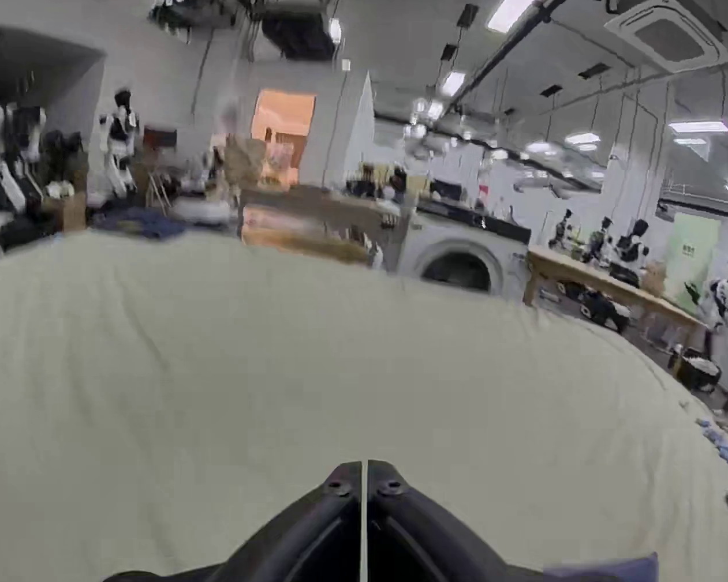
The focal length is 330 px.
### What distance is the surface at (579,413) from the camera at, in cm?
45.9 cm.

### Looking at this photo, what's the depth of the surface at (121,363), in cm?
31.6 cm.

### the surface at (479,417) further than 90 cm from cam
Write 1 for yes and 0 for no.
0

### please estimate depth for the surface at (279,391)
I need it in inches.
14.2 in.

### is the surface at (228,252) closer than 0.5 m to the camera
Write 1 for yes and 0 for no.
0

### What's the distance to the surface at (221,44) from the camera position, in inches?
180.1 in.

